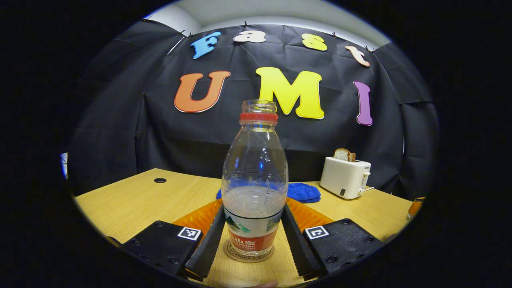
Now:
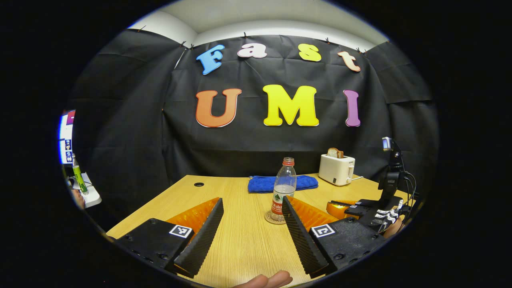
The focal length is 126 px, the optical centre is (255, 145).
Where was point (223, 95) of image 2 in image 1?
[209, 77]
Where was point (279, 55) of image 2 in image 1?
[280, 41]
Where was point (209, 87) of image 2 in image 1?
[196, 70]
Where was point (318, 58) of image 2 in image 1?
[324, 48]
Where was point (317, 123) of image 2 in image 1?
[321, 115]
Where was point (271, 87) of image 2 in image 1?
[266, 69]
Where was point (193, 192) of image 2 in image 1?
[147, 188]
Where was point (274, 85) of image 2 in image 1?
[270, 68]
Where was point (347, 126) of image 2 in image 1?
[358, 123]
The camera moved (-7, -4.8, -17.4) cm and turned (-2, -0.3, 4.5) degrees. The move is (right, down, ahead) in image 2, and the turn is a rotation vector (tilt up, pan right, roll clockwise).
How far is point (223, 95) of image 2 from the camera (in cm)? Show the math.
Same point in image 1: (209, 77)
Lens distortion: too large to triangulate
Depth by eye ≈ 68.8 cm
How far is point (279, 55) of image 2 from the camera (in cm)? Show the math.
Same point in image 1: (280, 41)
Lens distortion: too large to triangulate
Depth by eye ≈ 67.0 cm
